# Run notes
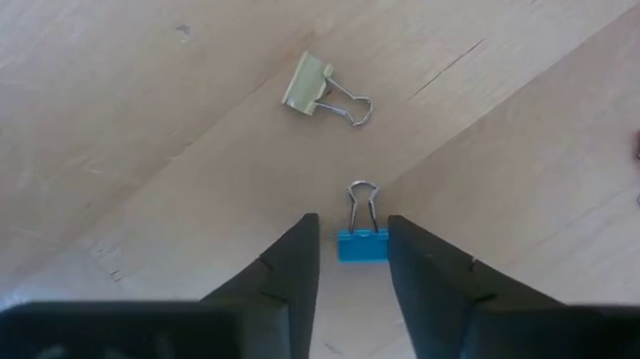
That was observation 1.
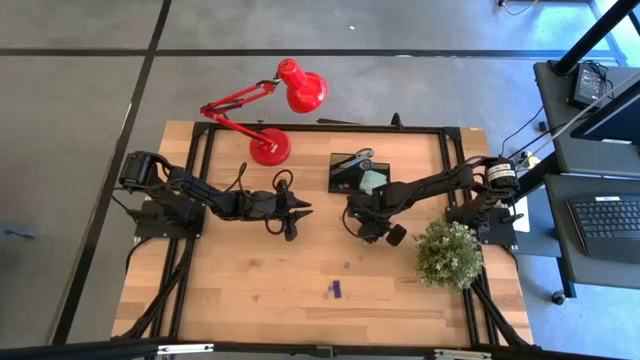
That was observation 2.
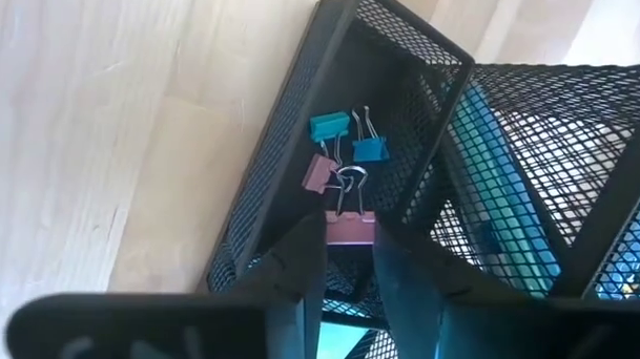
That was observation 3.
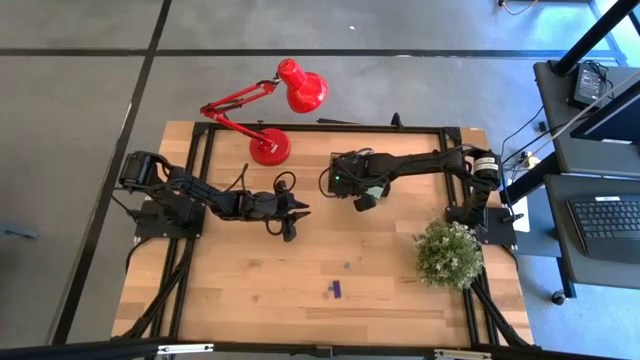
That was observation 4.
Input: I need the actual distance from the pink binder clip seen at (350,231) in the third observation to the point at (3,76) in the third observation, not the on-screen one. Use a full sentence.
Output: distance from the pink binder clip seen at (350,231) in the third observation to the point at (3,76) in the third observation is roughly 117 millimeters
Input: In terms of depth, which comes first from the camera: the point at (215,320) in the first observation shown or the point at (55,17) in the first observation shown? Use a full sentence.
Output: Between the point at (215,320) in the first observation shown and the point at (55,17) in the first observation shown, the lens is nearest to the point at (215,320) in the first observation shown.
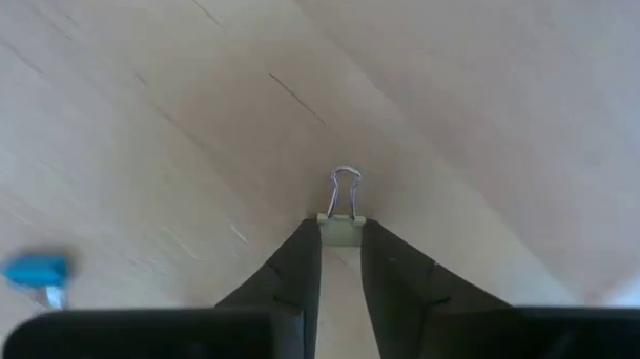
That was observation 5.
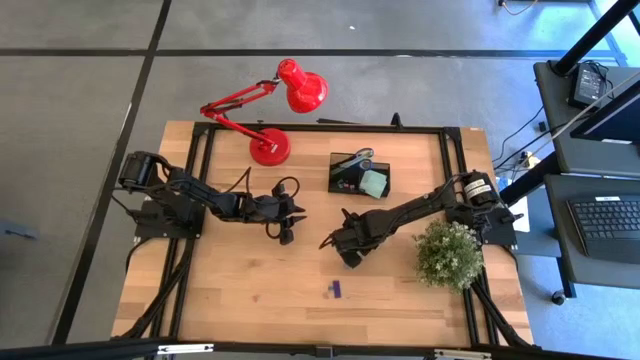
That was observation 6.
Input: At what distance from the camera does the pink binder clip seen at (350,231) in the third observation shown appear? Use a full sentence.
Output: The camera's distance to the pink binder clip seen at (350,231) in the third observation shown comes out to 102 millimeters.
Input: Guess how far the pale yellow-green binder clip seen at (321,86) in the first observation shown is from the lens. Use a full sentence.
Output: The camera sees the pale yellow-green binder clip seen at (321,86) in the first observation shown at a depth of 83 millimeters.
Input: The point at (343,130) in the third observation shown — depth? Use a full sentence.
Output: The depth of the point at (343,130) in the third observation shown is 147 millimeters.
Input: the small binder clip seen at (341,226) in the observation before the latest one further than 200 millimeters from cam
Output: No
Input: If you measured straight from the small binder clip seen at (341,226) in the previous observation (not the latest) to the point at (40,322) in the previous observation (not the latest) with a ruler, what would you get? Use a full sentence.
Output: The small binder clip seen at (341,226) in the previous observation (not the latest) and the point at (40,322) in the previous observation (not the latest) sit about 81 millimeters from each other.
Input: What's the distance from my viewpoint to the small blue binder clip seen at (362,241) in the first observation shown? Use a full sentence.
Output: The estimated depth of the small blue binder clip seen at (362,241) in the first observation shown from the camera is 96 millimeters.
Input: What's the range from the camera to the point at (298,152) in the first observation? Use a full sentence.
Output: Judging by eye, the point at (298,152) in the first observation is 90 millimeters from the camera.
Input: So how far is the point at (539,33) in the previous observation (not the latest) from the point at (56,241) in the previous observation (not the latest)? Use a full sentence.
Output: As the crow flies, the point at (539,33) in the previous observation (not the latest) to the point at (56,241) in the previous observation (not the latest) is 158 millimeters.
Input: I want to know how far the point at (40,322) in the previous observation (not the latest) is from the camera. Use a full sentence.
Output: The point at (40,322) in the previous observation (not the latest) has a depth from the camera of 36 millimeters.
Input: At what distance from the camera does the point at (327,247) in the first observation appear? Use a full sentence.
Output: From where the picture was taken, the point at (327,247) in the first observation is about 98 millimeters away.
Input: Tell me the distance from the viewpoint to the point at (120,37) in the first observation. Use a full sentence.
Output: Looking through the camera, the point at (120,37) in the first observation is about 80 millimeters away.
